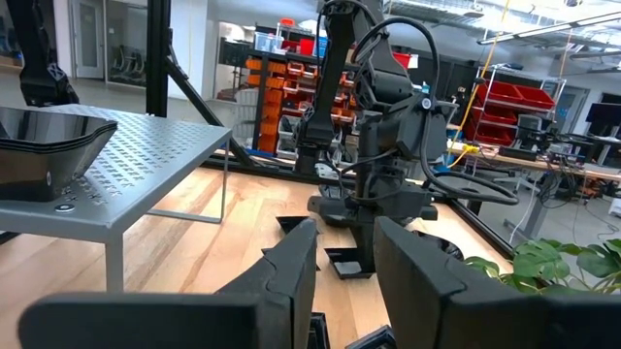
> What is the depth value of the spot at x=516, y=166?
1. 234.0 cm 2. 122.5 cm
1
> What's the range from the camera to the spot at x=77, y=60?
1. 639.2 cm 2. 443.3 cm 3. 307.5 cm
2
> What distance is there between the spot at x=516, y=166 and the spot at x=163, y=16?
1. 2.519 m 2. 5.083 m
1
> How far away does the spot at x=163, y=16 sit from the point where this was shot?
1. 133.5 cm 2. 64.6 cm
2
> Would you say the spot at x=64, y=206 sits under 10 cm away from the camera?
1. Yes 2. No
2
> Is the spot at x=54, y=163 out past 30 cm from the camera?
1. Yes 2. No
2
